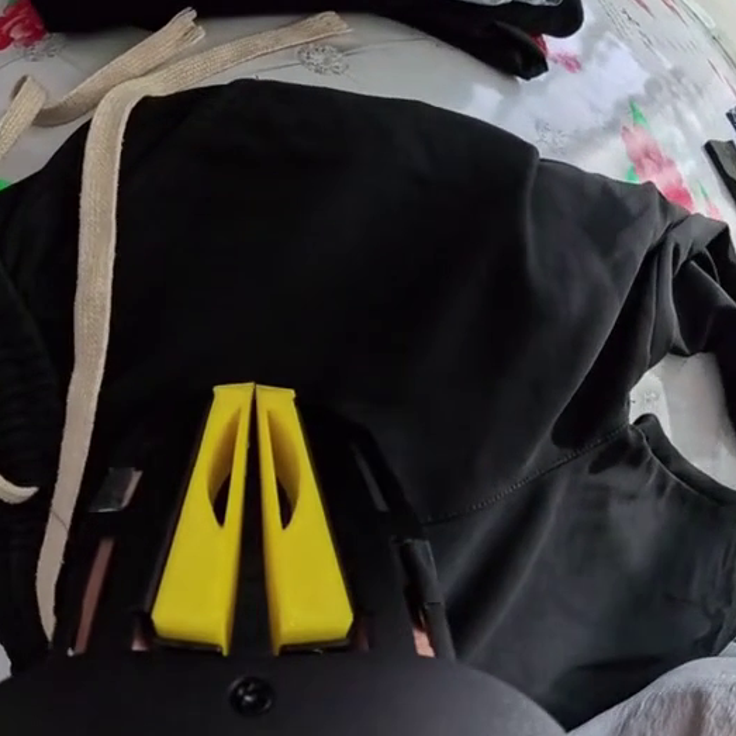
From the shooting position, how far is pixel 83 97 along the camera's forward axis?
0.167m

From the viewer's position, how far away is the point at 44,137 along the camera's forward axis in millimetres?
162

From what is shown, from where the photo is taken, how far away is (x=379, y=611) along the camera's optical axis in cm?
6.3

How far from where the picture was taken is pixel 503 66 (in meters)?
0.295

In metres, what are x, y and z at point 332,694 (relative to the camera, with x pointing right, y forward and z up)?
(-0.002, 0.045, -0.046)

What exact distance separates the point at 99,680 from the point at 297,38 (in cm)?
34.3

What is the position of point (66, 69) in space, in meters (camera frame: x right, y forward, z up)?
(-0.184, 0.169, 0.211)

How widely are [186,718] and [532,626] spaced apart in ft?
0.900

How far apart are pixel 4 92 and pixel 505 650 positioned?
511 mm

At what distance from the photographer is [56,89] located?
6.54 inches

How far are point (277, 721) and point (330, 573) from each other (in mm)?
31

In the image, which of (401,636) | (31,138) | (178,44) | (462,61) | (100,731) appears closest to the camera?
(100,731)

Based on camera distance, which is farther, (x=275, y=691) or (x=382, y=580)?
(x=382, y=580)

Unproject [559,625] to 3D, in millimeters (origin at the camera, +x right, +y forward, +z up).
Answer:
(153, 245, -180)

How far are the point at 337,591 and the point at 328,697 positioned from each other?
0.022m

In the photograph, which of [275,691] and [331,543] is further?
[331,543]

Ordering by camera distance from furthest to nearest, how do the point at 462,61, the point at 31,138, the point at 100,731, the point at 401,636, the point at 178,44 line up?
the point at 462,61
the point at 178,44
the point at 31,138
the point at 401,636
the point at 100,731

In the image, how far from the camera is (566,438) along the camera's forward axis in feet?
0.756

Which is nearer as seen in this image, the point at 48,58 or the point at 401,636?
the point at 401,636

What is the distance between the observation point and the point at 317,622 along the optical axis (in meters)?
0.060

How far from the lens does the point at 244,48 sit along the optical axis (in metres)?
0.214

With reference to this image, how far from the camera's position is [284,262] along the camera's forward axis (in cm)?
16.3
